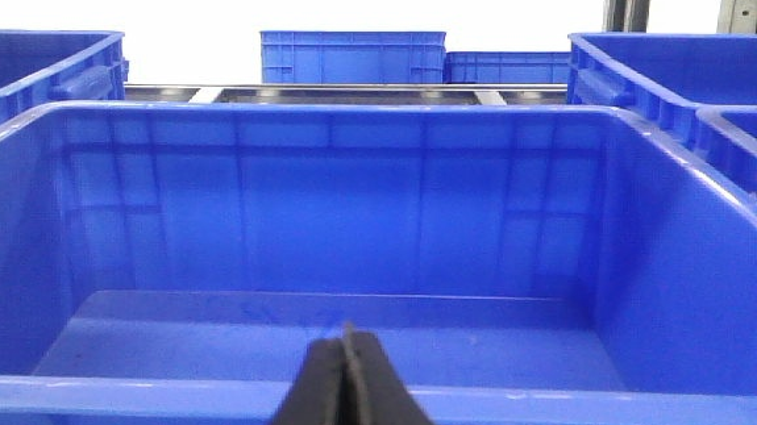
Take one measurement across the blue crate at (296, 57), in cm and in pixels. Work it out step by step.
Real size: about 42.5 cm
Opposite edges: (262, 57), (444, 57)
Size in the image = 444 - 262 = 182 px
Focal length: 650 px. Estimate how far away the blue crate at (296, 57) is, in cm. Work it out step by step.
Depth = focal length * real size / size in the image = 650 * 42.5 / 182 = 151.8 cm
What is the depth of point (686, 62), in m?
0.770
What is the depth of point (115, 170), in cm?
49.7
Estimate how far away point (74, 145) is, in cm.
48.8
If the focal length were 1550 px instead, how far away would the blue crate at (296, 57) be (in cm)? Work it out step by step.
Depth = focal length * real size / size in the image = 1550 * 42.5 / 182 = 362.0 cm
